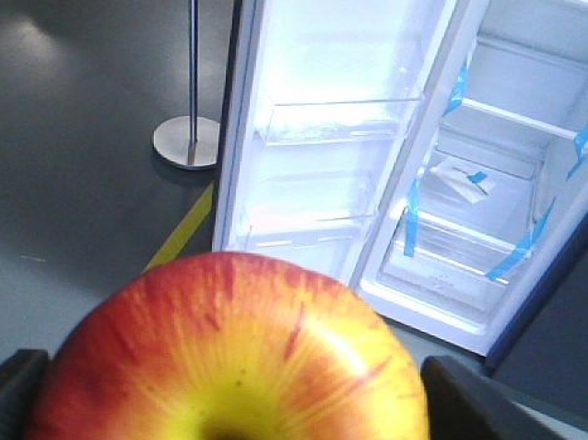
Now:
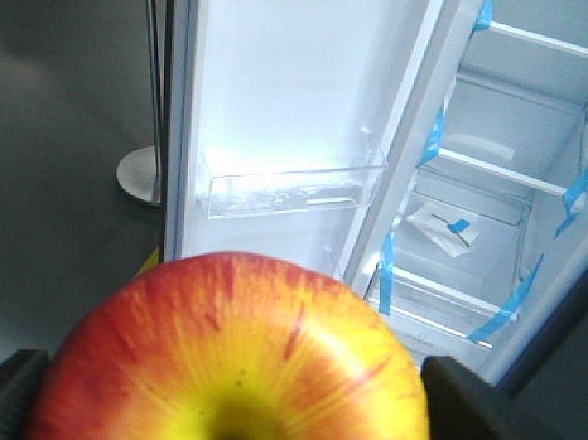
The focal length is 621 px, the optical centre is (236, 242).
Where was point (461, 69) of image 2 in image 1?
[481, 33]
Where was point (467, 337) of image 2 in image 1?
[485, 275]
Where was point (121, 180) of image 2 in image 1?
[158, 146]
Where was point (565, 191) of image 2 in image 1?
[576, 134]
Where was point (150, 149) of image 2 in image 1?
[185, 118]
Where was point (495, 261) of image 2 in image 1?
[510, 208]
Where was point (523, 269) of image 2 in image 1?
[536, 213]
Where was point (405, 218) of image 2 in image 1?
[429, 169]
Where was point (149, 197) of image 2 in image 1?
[184, 161]
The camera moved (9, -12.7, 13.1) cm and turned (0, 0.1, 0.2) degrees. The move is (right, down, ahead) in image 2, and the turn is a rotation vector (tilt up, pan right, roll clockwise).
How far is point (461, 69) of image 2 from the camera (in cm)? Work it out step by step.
Match in image 1: (481, 33)
Lens distortion: small
Without the rotation = (481, 33) rotated by (0, -0.1, -0.2) degrees = (479, 32)
Disparity in y = 32 - 69 = -37 px
Pixels from centre = 32 - 242 = -210 px
Depth = (focal length * move down - pixels from centre * move ahead) / disparity = (621 * (-12.7) - (-210) * 13.1) / (-37) = (-7886.7 - (-2751)) / (-37) = -5135.7 / (-37) = 138.8 cm
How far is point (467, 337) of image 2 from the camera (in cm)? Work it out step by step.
Match in image 1: (485, 275)
Lens distortion: small
Without the rotation = (485, 275) rotated by (0, -0.1, -0.2) degrees = (484, 274)
Disparity in y = 274 - 337 = -63 px
Pixels from centre = 274 - 242 = 32 px
Depth = (focal length * move down - pixels from centre * move ahead) / disparity = (621 * (-12.7) - 32 * 13.1) / (-63) = (-7886.7 - 419.2) / (-63) = -8305.9 / (-63) = 131.8 cm
